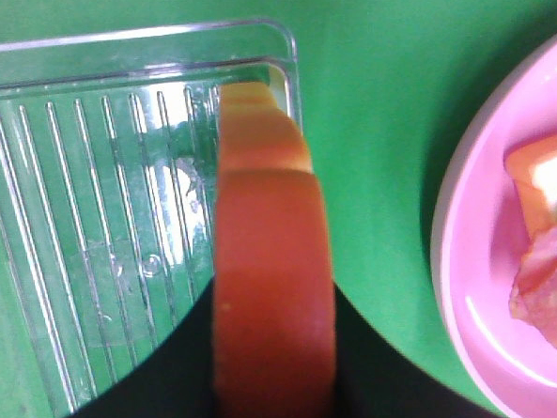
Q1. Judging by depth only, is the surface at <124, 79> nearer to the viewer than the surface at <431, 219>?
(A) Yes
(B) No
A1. A

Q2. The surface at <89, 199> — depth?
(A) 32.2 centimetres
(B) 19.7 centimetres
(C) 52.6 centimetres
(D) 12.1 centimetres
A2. B

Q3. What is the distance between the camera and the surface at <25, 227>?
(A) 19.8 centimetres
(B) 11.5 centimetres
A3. A

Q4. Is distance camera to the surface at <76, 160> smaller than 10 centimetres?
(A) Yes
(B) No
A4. B

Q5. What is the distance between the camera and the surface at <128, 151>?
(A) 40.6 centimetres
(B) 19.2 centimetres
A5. B

